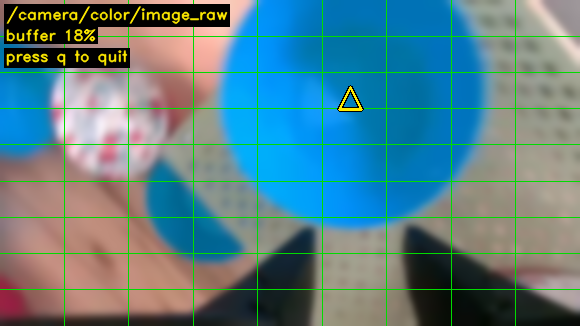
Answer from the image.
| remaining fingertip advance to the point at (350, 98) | 72 millimeters |
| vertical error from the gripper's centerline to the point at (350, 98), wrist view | 36 millimeters up |
